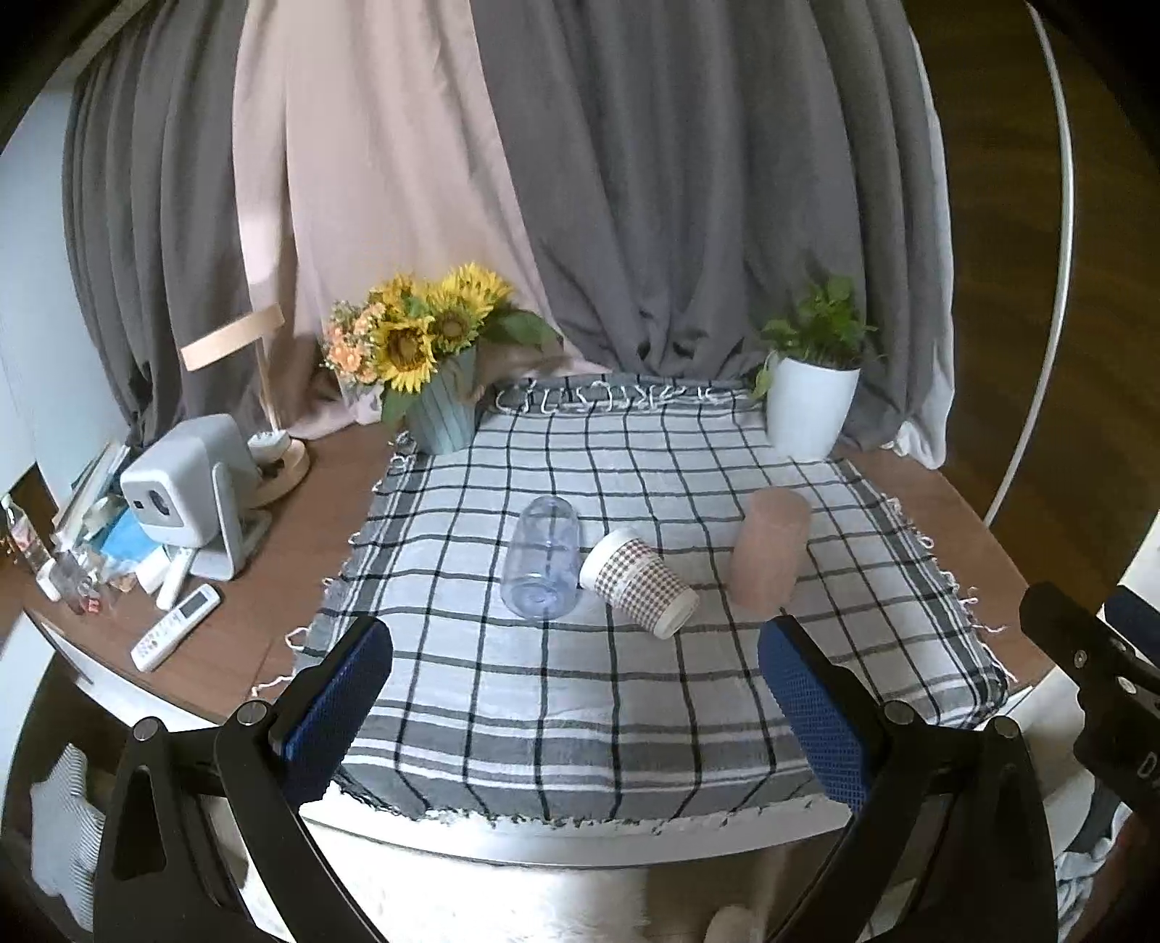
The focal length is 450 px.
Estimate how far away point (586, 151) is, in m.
0.489
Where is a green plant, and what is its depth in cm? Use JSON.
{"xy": [827, 332], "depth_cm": 50.3}
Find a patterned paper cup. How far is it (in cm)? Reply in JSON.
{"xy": [622, 568], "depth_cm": 38.6}
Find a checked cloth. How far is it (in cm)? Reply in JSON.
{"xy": [581, 715], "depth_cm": 33.0}
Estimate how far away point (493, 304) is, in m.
0.589
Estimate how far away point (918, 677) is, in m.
0.306
